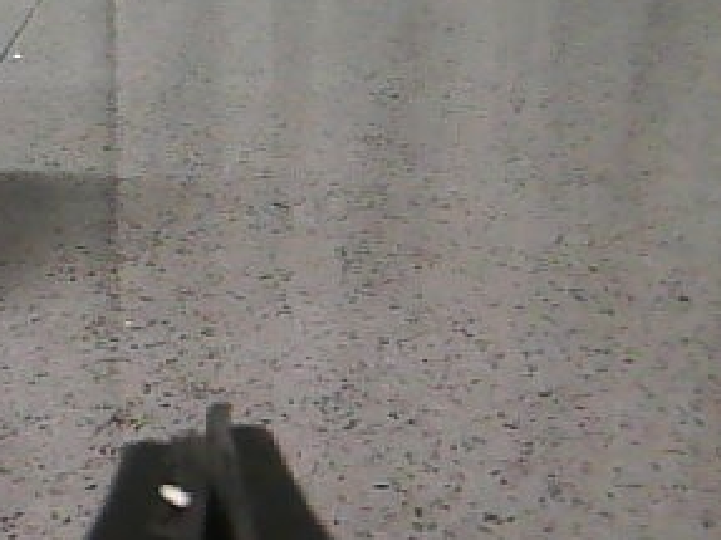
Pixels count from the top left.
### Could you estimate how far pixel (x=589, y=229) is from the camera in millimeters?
Pixel (x=589, y=229) sits about 413 millimeters away.

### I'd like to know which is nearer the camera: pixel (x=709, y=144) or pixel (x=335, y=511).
Pixel (x=335, y=511) sits closer.

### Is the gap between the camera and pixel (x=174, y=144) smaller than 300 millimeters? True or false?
False

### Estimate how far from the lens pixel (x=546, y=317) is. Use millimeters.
358 millimeters from the camera.

